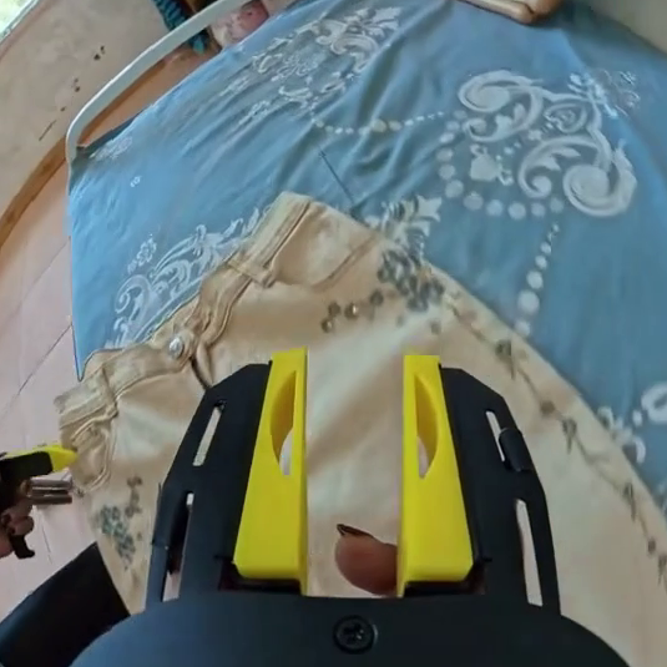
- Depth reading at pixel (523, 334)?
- 0.275 m
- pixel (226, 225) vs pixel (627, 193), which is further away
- pixel (226, 225)
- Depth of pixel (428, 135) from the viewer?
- 0.366 m
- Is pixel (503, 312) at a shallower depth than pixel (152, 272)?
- yep
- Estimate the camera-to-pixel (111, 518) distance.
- 0.323 m
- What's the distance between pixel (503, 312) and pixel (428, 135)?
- 0.231 m
